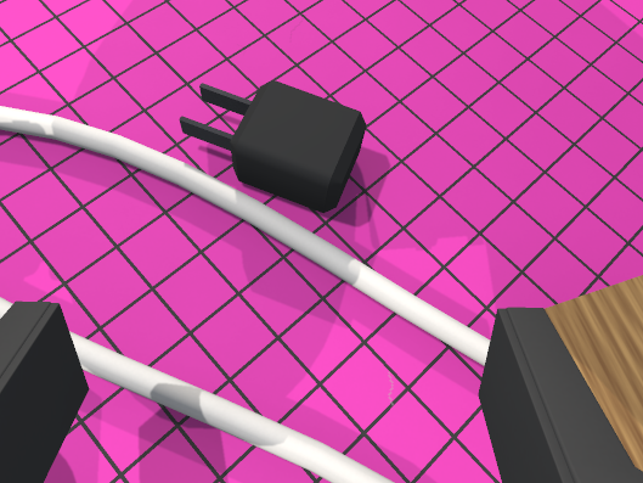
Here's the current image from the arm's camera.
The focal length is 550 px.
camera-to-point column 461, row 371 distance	143 mm
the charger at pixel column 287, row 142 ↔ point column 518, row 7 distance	114 mm
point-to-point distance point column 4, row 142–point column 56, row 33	43 mm
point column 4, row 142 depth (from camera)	160 mm
